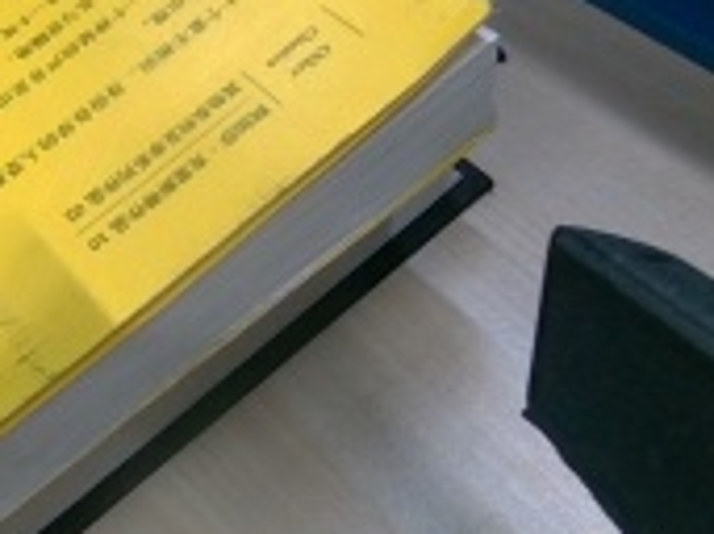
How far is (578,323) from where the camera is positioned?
97 mm

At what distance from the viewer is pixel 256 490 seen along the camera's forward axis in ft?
0.49

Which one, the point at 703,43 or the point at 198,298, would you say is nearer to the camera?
the point at 198,298

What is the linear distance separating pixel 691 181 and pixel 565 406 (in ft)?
0.28

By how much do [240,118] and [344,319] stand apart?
0.05 meters

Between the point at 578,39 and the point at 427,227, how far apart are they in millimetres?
52

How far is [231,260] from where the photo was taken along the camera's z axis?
11.8cm

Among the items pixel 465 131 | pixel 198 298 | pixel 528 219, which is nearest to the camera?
pixel 198 298

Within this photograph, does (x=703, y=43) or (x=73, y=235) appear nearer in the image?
(x=73, y=235)

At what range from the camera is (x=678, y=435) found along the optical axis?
0.09m

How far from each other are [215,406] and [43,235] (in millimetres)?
49

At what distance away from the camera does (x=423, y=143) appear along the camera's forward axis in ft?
0.44

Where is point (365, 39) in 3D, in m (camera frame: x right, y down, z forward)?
(0.001, -0.030, 0.123)

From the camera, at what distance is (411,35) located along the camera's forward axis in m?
0.12

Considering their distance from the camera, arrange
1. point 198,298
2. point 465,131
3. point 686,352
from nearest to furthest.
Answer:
point 686,352 < point 198,298 < point 465,131

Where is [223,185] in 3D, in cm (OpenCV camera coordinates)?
(-1.8, -1.1, 12.0)

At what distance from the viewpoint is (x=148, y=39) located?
0.13 meters

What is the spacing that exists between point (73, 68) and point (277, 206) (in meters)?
0.04

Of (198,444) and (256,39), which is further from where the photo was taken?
(198,444)

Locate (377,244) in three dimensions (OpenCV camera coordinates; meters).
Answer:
(0.003, -0.004, 0.169)

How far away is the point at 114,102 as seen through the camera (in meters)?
0.13

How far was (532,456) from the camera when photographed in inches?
5.91
